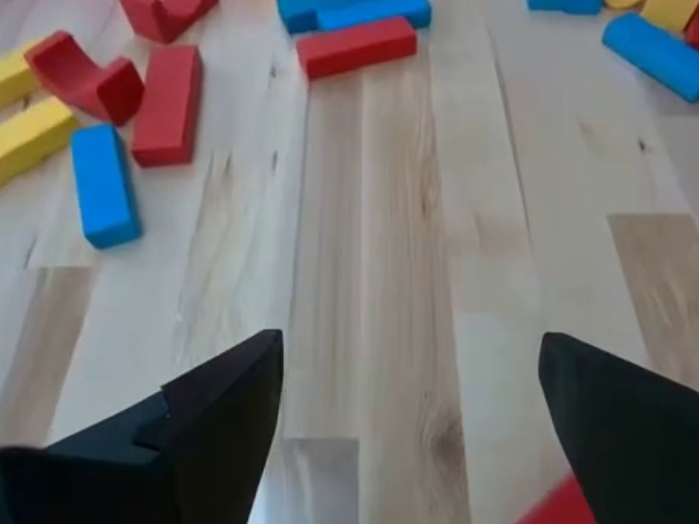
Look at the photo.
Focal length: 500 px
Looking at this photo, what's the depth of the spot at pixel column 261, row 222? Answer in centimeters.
Maybe 26.5 centimeters.

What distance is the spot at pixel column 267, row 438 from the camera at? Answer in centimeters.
About 9.3 centimeters from the camera.

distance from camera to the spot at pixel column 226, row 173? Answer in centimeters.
Close to 28.4 centimeters.

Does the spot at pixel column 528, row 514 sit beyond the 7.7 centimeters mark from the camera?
yes

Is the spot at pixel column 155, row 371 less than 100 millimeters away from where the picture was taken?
no

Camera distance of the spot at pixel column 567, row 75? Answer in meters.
Close to 0.317 meters.

